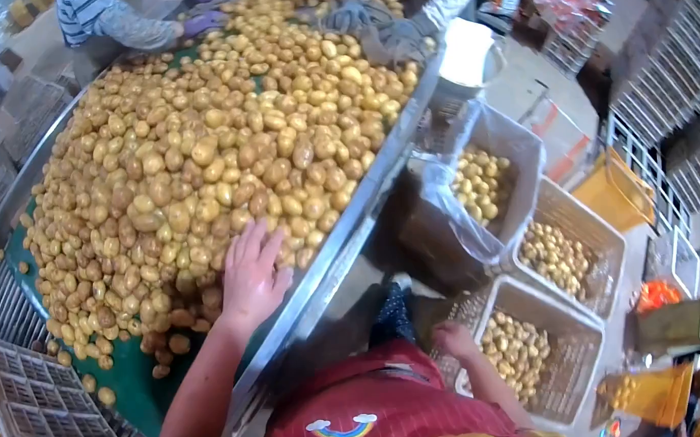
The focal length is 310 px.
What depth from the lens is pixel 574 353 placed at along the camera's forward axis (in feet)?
2.740

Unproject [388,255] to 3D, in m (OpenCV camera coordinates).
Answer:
(0.164, 0.161, 1.331)

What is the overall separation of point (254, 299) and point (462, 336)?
0.406 meters

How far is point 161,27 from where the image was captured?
673mm

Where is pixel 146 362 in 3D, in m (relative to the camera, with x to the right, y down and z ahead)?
(-0.432, 0.329, 0.528)

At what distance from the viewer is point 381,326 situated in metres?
0.992

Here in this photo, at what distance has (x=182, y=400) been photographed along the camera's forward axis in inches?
12.64

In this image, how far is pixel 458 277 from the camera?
1.159 metres

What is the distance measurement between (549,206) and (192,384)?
4.142 ft

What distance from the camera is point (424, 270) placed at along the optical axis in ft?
4.161

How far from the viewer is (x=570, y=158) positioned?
0.853 m

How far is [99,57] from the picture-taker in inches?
25.86

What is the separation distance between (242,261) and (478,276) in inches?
36.60

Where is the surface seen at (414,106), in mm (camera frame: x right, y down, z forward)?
(153, -251, 673)

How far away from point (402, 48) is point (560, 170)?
687mm

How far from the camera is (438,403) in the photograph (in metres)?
0.279

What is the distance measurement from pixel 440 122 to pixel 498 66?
2.222ft

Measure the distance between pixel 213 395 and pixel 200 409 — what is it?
0.091ft
